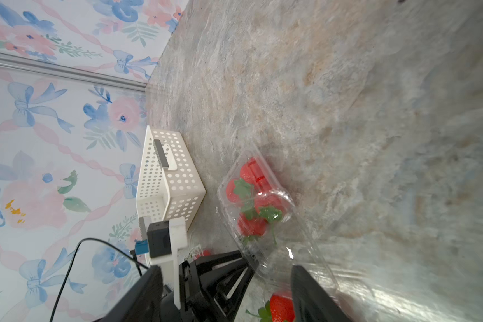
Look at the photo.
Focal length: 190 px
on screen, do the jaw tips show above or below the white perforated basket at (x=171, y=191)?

The jaw tips appear below the white perforated basket at (x=171, y=191) in the picture.

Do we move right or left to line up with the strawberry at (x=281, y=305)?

That's right.

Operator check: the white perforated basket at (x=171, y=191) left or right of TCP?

Left, judging by the image.

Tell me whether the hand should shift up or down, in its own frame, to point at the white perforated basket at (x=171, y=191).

Move down.

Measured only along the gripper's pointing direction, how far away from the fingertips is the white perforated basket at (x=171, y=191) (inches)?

9.1 in forward.

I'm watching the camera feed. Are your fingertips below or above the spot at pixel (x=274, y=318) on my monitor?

The fingertips appear above the spot at pixel (x=274, y=318) in the camera image.

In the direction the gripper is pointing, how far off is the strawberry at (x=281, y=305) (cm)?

Approximately 6.0 cm.

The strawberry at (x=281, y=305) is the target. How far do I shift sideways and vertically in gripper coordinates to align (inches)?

It's 2.2 in right and 5.1 in down in the gripper's frame.

